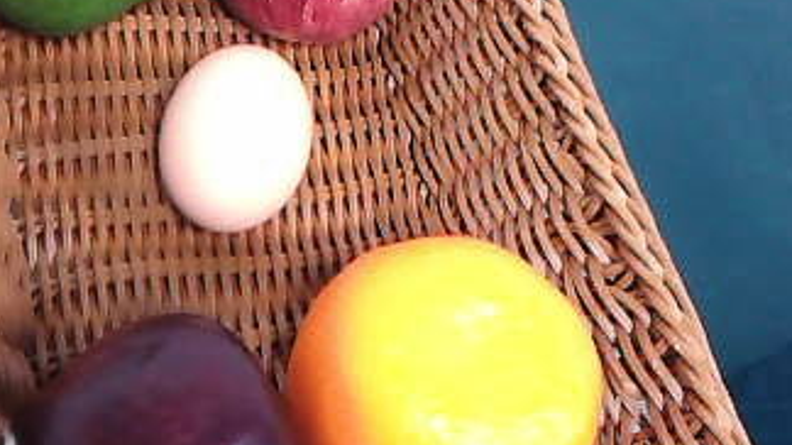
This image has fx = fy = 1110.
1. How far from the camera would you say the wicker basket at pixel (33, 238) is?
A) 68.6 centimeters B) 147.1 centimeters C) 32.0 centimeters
C
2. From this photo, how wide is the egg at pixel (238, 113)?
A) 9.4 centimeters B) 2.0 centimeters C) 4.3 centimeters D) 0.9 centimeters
C
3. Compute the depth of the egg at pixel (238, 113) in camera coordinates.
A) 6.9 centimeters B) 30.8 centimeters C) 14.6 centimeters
B
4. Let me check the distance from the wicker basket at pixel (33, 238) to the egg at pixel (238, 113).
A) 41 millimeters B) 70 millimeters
B
